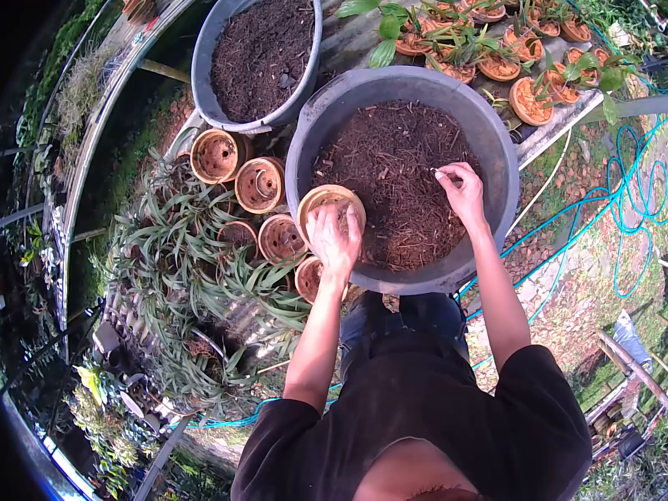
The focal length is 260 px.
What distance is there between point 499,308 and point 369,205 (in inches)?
13.94

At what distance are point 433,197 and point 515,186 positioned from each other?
0.203 m

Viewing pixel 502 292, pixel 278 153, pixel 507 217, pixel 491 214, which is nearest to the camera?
pixel 502 292

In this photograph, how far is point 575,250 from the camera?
108.9 centimetres

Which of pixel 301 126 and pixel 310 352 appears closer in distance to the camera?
pixel 310 352

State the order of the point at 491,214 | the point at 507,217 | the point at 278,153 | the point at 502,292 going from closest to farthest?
the point at 502,292 → the point at 507,217 → the point at 491,214 → the point at 278,153

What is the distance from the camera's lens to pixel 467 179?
0.419 metres

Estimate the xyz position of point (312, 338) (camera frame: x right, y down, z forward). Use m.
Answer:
(-0.042, 0.159, 0.448)

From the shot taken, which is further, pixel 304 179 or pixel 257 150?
pixel 257 150

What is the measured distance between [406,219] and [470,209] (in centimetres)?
17.7

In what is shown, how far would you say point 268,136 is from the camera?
0.756 meters

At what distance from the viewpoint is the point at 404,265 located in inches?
24.90

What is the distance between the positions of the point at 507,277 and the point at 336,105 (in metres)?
0.519

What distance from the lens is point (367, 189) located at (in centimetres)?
56.9

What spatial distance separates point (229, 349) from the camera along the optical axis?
0.968 meters

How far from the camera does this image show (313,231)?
0.479 meters

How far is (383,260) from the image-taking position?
2.081 ft

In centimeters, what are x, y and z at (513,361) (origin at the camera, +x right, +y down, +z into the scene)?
(25.6, 16.4, 28.1)

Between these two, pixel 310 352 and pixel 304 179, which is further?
pixel 304 179

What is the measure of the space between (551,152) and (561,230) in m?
0.482

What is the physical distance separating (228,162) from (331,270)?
18.36 inches

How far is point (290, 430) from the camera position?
261 millimetres

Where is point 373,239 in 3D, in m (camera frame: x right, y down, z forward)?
(0.093, -0.025, 0.608)
